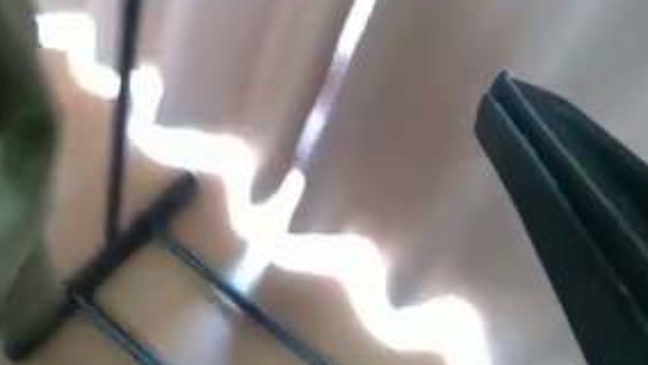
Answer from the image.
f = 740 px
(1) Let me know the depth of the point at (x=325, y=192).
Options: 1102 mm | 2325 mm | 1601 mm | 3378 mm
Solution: 1102 mm
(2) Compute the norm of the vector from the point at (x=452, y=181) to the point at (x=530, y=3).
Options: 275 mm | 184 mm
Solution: 275 mm
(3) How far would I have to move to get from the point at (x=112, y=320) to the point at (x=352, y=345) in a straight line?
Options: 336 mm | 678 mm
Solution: 336 mm
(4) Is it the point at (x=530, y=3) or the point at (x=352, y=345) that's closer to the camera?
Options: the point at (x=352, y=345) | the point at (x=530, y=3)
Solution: the point at (x=530, y=3)
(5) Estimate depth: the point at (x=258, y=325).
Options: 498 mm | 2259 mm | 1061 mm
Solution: 1061 mm
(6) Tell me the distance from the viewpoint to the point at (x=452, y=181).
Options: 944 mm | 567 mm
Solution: 944 mm
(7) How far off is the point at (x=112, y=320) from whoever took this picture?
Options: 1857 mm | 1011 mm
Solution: 1011 mm
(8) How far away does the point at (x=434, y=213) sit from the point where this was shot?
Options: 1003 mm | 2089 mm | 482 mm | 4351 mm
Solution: 1003 mm
